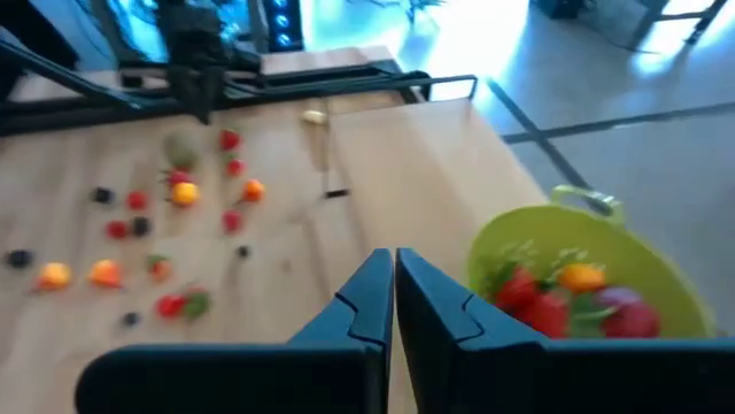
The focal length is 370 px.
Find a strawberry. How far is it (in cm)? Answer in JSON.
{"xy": [519, 292], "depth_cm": 26.3}
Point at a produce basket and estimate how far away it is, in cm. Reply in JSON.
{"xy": [542, 236], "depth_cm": 28.9}
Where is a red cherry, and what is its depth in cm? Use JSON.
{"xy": [136, 197], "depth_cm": 52.6}
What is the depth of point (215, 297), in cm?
45.2
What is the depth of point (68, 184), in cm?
55.9
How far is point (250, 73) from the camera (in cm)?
53.8
